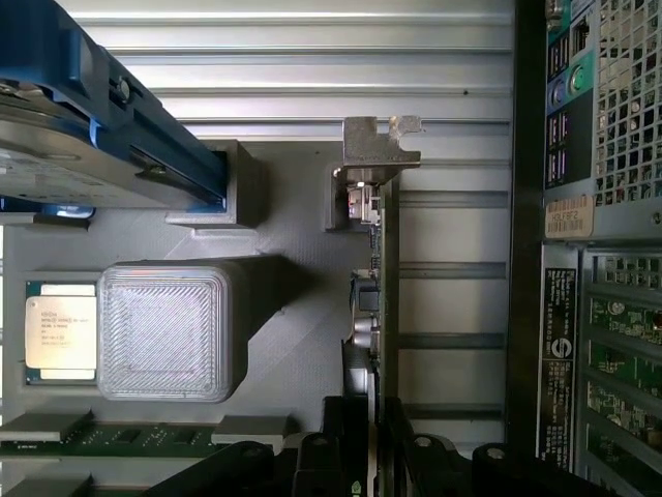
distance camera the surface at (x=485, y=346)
Approx. 226 millimetres
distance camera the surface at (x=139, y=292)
Approx. 80 millimetres
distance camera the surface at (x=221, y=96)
Approx. 229 millimetres
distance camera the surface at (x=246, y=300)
Approx. 92 millimetres
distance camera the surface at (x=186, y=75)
Approx. 229 millimetres
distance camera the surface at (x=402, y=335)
Approx. 227 millimetres
